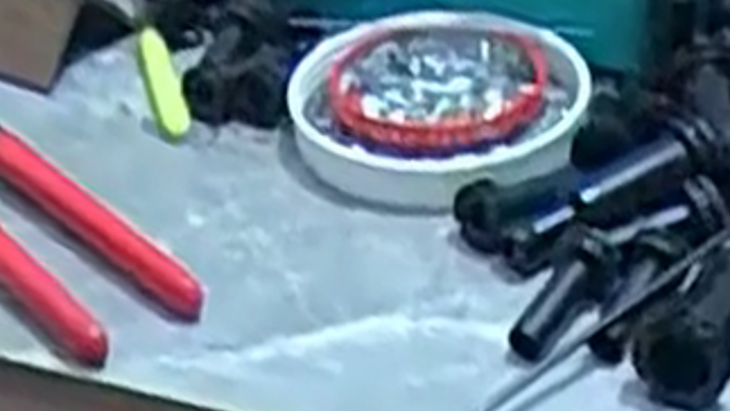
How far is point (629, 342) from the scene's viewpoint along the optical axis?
43.7 centimetres

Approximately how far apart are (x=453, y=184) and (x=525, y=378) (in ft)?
0.270

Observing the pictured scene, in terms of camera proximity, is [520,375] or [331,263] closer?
[520,375]

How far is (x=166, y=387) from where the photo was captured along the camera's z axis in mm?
452

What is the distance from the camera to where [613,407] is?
16.88 inches

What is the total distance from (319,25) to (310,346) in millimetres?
158

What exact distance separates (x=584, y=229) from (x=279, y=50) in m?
0.157

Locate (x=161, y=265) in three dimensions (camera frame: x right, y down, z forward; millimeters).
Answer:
(-56, 16, 481)

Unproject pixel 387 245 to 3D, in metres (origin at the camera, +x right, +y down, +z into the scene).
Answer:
(0.006, 0.011, 0.498)

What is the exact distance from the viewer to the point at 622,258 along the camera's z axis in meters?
0.466

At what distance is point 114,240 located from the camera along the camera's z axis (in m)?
0.494

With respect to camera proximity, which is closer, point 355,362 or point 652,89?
point 355,362

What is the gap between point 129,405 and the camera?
1.504 feet

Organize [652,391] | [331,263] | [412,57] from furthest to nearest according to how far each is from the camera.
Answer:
[412,57] > [331,263] > [652,391]

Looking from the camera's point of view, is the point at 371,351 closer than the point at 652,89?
Yes

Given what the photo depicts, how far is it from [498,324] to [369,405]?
46mm

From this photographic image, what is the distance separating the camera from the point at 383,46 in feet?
1.871

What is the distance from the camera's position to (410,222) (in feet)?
1.649

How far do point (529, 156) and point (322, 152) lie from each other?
0.066m

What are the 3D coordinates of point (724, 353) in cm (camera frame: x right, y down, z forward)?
(8.8, 3.6, 42.3)

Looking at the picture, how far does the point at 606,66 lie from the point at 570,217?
0.317 ft

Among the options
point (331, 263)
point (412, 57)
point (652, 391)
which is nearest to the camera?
point (652, 391)

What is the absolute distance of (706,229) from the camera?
46.9 centimetres
